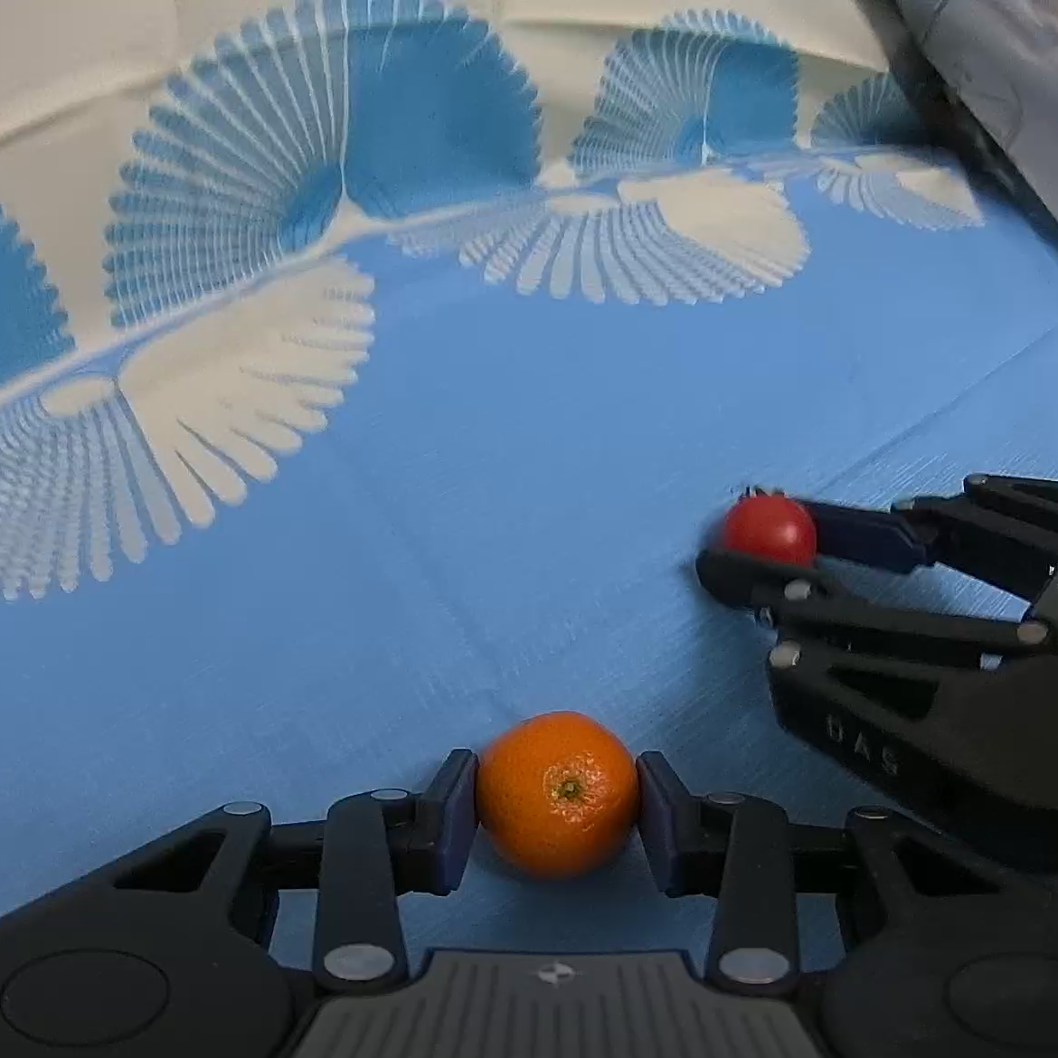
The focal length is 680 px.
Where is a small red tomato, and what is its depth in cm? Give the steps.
Pixel: (762, 524)
Edge pixels: (725, 517), (816, 535)
Size in pixels = √((816 − 725)² + (535 − 517)²) = 93 px
Actual size ≈ 2.8 cm
Distance = focal length × actual size / size in pixels = 680 × 2.8 / 93 = 20.5 cm
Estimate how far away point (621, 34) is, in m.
0.322
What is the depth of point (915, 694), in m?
0.117
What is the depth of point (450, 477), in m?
0.226
